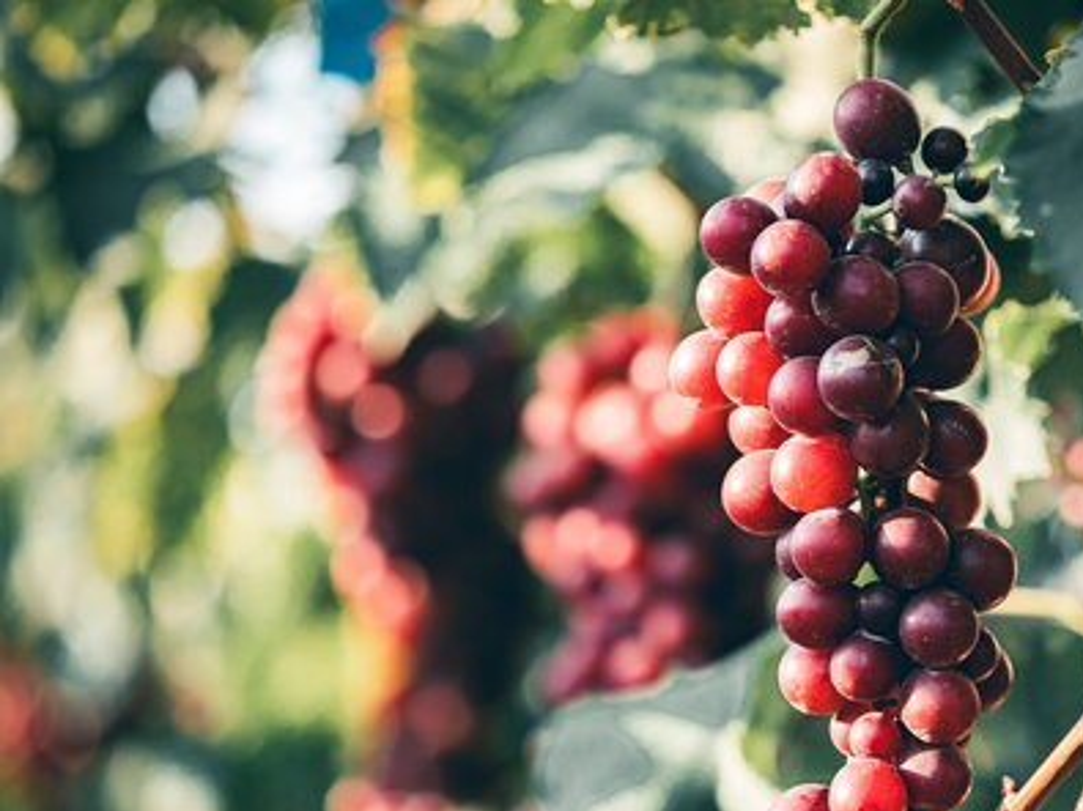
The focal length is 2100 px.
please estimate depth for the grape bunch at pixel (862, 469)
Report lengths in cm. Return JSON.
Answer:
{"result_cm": 49.0}
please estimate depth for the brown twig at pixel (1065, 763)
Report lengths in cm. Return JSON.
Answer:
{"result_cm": 48.6}
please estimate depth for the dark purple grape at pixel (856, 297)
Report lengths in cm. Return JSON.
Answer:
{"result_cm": 46.3}
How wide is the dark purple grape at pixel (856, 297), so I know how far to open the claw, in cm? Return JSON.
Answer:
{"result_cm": 1.9}
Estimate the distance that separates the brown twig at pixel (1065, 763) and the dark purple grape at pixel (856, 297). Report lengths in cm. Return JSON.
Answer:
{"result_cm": 11.9}
